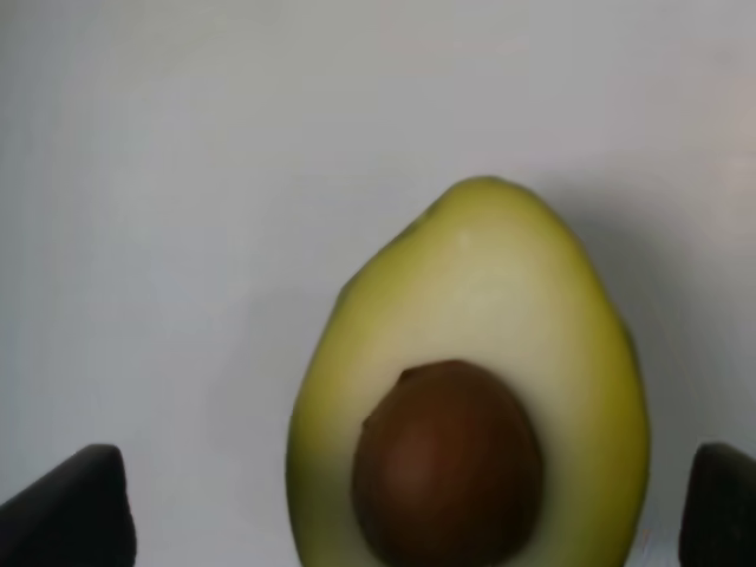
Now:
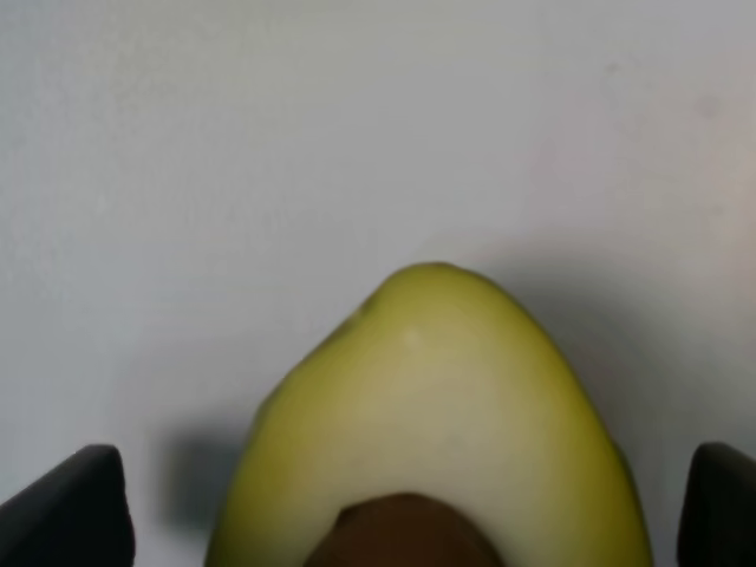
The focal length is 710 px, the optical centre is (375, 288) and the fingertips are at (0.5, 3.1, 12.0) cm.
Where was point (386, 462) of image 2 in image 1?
[440, 333]
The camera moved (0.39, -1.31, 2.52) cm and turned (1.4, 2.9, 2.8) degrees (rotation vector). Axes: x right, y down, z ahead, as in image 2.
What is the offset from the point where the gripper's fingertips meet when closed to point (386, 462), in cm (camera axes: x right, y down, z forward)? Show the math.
In image 1: (440, 333)
Lens distortion: small
Corrected for the turn = (440, 333) rotated by (-1.4, -2.9, -2.8) degrees = (407, 348)
Parallax in y = 348 - 462 = -114 px
Pixels from centre = 348 - 288 = 60 px
Depth = (focal length * move down - pixels from centre * move ahead) / parallax = (710 * (-1.31) - 60 * 2.52) / (-114) = (-930.1 - 151.2) / (-114) = -1081.3 / (-114) = 9.5 cm
Right of the camera = (x - centre x) * depth / focal length = (386 - 375) * 9.5 / 710 = 0.1 cm
Down from the camera = (y - centre y) * depth / focal length = (462 - 288) * 9.5 / 710 = 2.3 cm
From the fingertips = (right, down, depth) - fingertips = (0.1, 2.3, 9.5) - (0.5, 3.1, 12.0) = (-0.4, -0.8, -2.5) cm
Between the fingers? maybe
